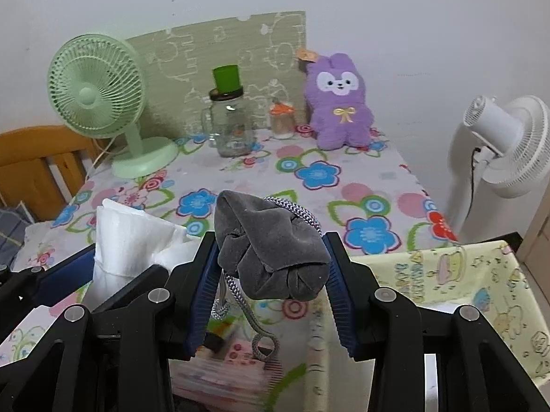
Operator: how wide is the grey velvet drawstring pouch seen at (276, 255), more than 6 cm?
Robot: No
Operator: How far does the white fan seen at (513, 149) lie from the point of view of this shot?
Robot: 52.7 cm
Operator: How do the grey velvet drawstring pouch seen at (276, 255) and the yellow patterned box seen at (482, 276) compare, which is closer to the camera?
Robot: The grey velvet drawstring pouch
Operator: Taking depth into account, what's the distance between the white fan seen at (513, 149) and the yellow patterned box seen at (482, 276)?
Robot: 51.8 cm
